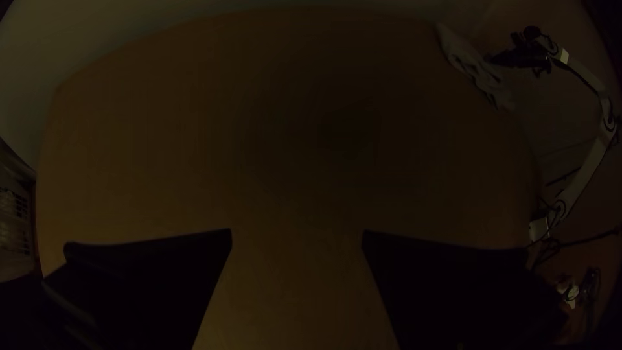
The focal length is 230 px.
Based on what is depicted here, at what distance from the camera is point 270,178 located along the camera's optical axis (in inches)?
9.51

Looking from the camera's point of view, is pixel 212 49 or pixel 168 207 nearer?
pixel 168 207

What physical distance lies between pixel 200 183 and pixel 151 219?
7.1 cm

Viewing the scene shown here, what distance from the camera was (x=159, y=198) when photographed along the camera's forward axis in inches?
8.46

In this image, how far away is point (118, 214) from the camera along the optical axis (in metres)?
0.198

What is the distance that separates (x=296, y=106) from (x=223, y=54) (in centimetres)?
15.4

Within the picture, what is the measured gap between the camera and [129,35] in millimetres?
274

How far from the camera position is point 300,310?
198mm

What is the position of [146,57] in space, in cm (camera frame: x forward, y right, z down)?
(28.1, -26.0, -20.9)

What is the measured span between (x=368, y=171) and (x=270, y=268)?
16.0 cm

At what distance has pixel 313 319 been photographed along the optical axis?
0.197m

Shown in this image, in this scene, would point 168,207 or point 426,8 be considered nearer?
point 168,207

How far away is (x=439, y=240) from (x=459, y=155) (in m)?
0.160

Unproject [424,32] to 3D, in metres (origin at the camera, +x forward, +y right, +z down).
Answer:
(0.469, 0.369, -0.423)

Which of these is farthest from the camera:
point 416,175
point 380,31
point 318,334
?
point 380,31

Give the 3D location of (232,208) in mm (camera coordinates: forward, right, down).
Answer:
(224, -67, 32)

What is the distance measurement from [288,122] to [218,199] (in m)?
0.126

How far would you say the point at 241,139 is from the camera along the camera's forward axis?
25.3 centimetres

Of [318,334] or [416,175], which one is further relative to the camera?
[416,175]

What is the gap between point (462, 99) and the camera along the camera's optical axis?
0.376 metres

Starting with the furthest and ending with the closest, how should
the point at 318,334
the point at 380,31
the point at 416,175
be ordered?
the point at 380,31
the point at 416,175
the point at 318,334

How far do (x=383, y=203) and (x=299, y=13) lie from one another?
0.404 m

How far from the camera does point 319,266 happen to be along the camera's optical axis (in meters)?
0.217
